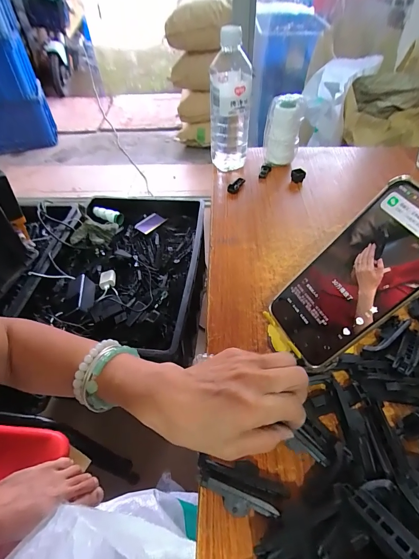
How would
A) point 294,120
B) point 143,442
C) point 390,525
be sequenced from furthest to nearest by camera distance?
point 143,442
point 294,120
point 390,525

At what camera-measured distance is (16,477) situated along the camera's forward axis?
0.413m

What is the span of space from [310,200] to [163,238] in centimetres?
57.1

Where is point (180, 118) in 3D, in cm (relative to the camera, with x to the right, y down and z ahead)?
(-19.8, -109.8, 207.1)

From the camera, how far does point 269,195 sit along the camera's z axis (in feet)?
1.812

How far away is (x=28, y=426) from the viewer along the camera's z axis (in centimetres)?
47.5

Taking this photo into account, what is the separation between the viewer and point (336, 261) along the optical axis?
0.276 meters

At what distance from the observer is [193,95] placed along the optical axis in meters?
1.784

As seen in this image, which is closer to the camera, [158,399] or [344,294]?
[158,399]

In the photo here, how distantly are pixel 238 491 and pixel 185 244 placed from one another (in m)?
0.777

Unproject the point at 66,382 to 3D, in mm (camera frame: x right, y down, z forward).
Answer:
(-142, 102, 300)

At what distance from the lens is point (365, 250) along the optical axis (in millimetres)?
259

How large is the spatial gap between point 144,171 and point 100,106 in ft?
3.480

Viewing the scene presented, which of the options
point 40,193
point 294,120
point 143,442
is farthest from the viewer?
point 40,193

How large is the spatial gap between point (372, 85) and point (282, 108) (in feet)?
1.665

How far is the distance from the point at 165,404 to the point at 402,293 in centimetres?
20.3

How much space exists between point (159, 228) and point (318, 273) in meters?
0.793

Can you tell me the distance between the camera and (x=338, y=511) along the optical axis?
206mm

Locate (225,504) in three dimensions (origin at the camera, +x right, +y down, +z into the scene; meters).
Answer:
(0.013, 0.171, 0.231)

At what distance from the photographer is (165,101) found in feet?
8.033

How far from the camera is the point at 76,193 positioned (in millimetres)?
1658

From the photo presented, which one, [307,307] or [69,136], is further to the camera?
[69,136]

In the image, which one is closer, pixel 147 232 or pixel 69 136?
pixel 147 232
